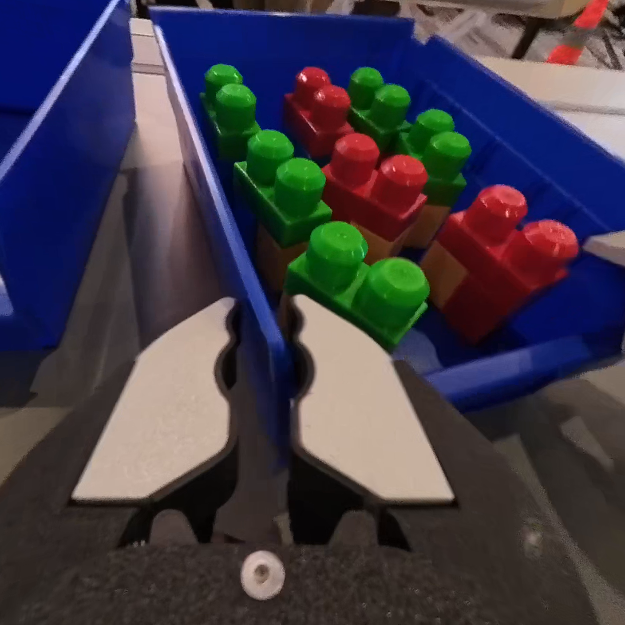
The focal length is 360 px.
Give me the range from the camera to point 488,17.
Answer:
The camera is 3.934m from point 488,17.
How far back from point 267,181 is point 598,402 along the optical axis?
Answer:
The gap is 0.033m.
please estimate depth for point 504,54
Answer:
About 3.209m.
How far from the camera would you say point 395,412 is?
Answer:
It's 0.081m away.
